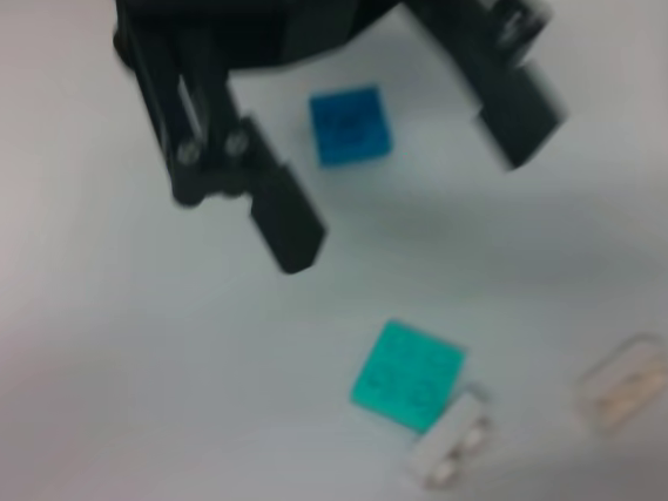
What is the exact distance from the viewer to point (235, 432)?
25.0 centimetres

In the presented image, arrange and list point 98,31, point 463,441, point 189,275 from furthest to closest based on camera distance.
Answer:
point 98,31 > point 189,275 > point 463,441

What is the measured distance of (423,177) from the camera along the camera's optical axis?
0.298m

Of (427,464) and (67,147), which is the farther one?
(67,147)

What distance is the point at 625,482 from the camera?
9.22 inches

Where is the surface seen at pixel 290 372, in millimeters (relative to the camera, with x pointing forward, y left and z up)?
(259, 16, -45)

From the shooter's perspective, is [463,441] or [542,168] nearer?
[463,441]

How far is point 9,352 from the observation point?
270 mm

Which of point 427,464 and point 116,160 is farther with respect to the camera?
point 116,160

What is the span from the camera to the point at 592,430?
0.798 feet

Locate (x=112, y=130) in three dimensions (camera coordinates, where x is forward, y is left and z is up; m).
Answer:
(0.320, 0.099, 0.053)

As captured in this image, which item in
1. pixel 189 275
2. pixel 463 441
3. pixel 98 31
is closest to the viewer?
pixel 463 441

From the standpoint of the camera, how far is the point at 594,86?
31.6 centimetres

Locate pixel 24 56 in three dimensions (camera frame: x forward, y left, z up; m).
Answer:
(0.346, 0.148, 0.093)

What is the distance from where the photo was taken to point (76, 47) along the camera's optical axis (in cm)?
34.7

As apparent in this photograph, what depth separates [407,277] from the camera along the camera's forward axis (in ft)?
0.903

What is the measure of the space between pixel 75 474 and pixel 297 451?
0.076 meters

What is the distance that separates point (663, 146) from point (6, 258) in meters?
0.273

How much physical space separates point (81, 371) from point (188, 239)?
2.54 inches

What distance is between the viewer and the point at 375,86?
1.062 feet

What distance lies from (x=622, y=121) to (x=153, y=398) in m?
0.223

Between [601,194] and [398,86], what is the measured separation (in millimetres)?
100

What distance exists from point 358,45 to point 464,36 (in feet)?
0.510
